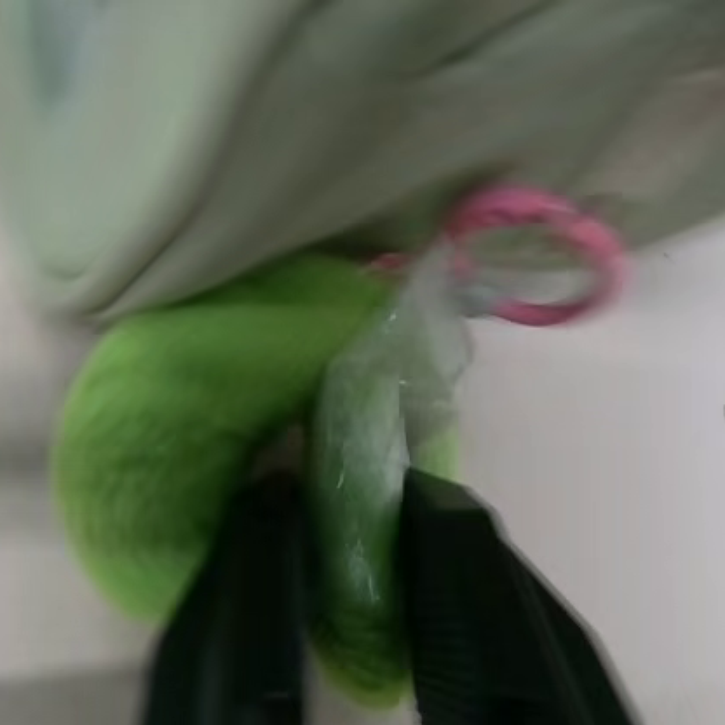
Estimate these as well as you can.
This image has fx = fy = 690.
What is the maximum extent of the green plush keychain seen at x=185, y=419? Answer in a sentence. Answer: Based on the photo, the length of the green plush keychain seen at x=185, y=419 is estimated at 4.7 cm.
The green plush keychain seen at x=185, y=419 — how wide is it in reality? Answer in a sentence. Answer: The green plush keychain seen at x=185, y=419 has a width of 2.4 cm.
From this vantage point, how far off is the green plush keychain seen at x=185, y=419? Answer in a sentence. Answer: The camera is separated from the green plush keychain seen at x=185, y=419 by 8.4 cm.
